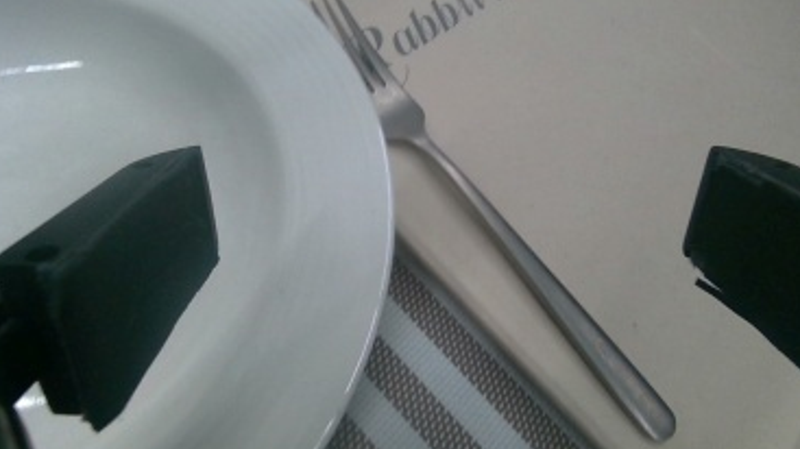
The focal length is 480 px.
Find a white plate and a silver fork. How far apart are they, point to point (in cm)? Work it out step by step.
White plate: pixel (142, 51), depth ≈ 15.6 cm
Silver fork: pixel (400, 112), depth ≈ 18.3 cm
Offset across the image ≈ 8.6 cm
Depth offset = 18.3 - 15.6 = 2.7 cm
Straight-line distance = √(offset across the image² + depth offset²) = √(8.6² + 2.7²) = 9.0 cm
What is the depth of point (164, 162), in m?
0.076
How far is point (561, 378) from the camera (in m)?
0.153
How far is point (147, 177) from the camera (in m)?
0.071
